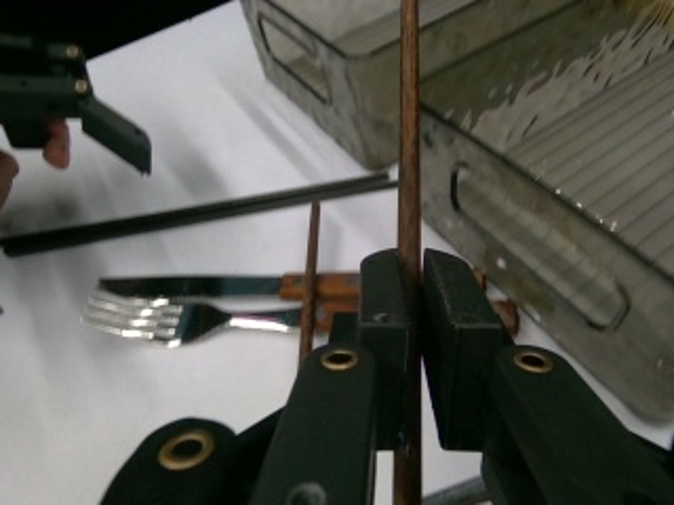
pixel (x=592, y=76) depth beyond the stick at (x=407, y=127) (centimetres):
14.3
pixel (x=163, y=131) depth value (centimetres):
33.8
depth reading for pixel (x=188, y=177) (centimetres):
30.2
viewer distance to pixel (x=628, y=270) (centimetres):
13.1
range the stick at (x=407, y=127) to pixel (x=188, y=177) (centimetres):
21.2
